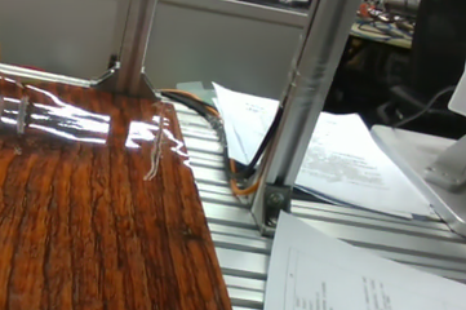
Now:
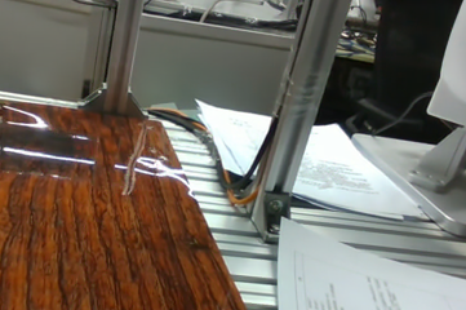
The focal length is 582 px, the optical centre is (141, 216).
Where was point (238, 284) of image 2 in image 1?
[226, 278]
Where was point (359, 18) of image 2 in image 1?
[400, 1]
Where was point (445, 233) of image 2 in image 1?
[455, 234]
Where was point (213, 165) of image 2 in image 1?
[220, 153]
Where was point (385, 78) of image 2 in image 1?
[421, 65]
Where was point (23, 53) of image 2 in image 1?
[52, 25]
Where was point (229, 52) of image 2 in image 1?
[260, 31]
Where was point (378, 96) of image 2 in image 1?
[413, 84]
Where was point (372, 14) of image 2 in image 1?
out of view
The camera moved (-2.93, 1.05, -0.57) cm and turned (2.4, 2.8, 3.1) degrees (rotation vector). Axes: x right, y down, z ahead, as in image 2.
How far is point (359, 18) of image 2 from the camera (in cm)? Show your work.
Match in image 1: (400, 1)
Lens distortion: small
With the camera's turn undone = (400, 1) rotated by (-2.4, -2.8, -3.1) degrees = (352, 20)
Disparity in x = 352 - 359 = -7 px, too small to triangulate
Estimated depth: about 277.3 cm
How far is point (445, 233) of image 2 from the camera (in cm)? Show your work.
Match in image 1: (455, 234)
Lens distortion: small
With the camera's turn undone = (455, 234) rotated by (-2.4, -2.8, -3.1) degrees = (421, 242)
Disparity in x = 421 - 445 = -24 px
Pixels from centre = 421 - 141 = 280 px
Depth = (focal length * move right - pixels from centre * move ahead) / disparity = (582 * (-2.93) - 280 * (-0.57)) / (-24) = (-1705.26 - (-159.6)) / (-24) = -1545.66 / (-24) = 64.4 cm
